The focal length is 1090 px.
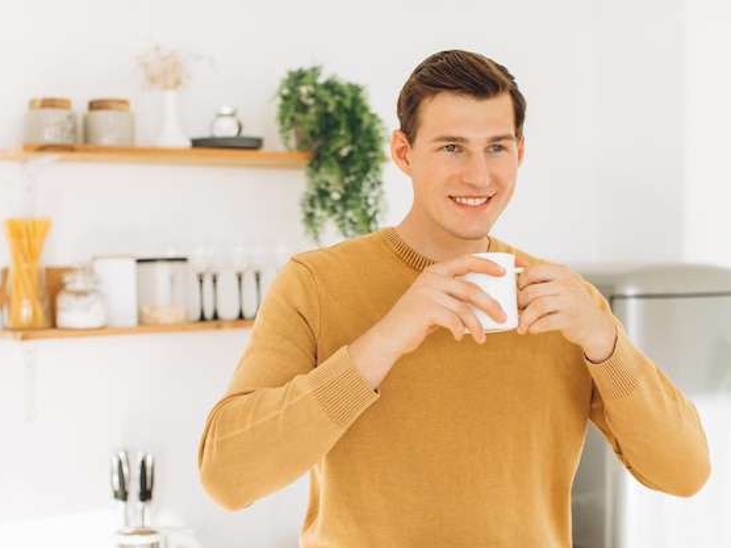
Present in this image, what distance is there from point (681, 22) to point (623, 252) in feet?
2.68

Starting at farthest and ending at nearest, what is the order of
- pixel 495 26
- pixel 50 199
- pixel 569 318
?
pixel 495 26
pixel 50 199
pixel 569 318

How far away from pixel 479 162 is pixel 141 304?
5.48ft

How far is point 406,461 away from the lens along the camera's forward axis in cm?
156

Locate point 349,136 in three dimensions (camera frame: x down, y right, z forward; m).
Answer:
(-0.40, -0.05, 3.11)

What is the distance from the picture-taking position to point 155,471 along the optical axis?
122 inches

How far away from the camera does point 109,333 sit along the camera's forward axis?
283 cm

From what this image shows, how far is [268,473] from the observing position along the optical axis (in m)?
1.41

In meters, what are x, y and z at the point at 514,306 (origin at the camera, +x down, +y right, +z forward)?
(0.04, 0.19, 1.39)

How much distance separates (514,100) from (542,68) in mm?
2385

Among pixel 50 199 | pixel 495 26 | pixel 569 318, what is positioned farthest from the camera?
pixel 495 26

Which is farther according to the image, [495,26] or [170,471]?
[495,26]

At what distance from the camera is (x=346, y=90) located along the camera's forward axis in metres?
3.13

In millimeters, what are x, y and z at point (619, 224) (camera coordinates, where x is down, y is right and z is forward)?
(-180, 915, 3921)

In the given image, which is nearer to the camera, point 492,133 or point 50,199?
point 492,133

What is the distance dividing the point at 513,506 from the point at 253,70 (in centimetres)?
199

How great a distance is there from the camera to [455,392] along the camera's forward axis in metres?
1.61

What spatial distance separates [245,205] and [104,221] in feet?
1.43

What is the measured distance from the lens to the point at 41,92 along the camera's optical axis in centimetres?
291

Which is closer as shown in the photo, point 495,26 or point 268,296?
point 268,296

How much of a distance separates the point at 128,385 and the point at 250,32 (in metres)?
1.10

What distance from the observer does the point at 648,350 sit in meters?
3.17

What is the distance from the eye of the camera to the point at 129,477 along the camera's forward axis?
2.97m
